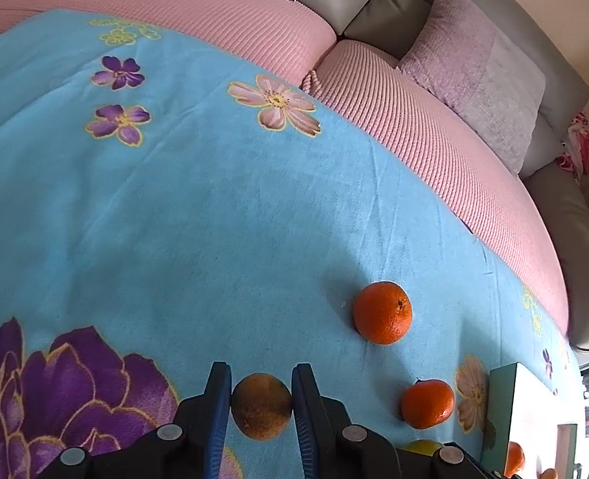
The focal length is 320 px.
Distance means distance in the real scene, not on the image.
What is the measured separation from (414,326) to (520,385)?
0.485 ft

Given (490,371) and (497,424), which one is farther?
(490,371)

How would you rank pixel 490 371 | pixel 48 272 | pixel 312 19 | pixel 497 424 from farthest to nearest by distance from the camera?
pixel 312 19 → pixel 490 371 → pixel 497 424 → pixel 48 272

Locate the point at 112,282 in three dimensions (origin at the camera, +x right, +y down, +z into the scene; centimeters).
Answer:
(-8.2, 1.8, 12.9)

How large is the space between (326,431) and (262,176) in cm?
16.9

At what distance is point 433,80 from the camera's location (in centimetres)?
58.6

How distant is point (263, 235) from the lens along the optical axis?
0.618 ft

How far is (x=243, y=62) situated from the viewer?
0.282 meters

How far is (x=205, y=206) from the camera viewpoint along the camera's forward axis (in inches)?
6.98

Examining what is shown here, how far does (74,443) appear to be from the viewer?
0.275 ft

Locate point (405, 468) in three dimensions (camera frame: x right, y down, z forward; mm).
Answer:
(30, 55, 62)

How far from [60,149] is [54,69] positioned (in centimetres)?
9.4

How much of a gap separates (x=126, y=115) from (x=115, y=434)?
18.6 centimetres

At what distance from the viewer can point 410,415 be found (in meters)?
0.166

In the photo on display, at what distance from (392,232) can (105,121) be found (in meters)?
0.227

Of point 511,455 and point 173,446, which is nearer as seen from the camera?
point 173,446

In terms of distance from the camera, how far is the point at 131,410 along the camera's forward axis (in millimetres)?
105

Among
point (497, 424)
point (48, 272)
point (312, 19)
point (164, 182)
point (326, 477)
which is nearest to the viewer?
point (326, 477)

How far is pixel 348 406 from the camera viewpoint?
159mm

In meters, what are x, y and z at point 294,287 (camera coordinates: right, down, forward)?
(0.000, 0.027, 0.181)

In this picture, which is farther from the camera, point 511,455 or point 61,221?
point 511,455

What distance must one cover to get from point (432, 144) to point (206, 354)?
0.430 meters

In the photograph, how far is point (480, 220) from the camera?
16.52 inches
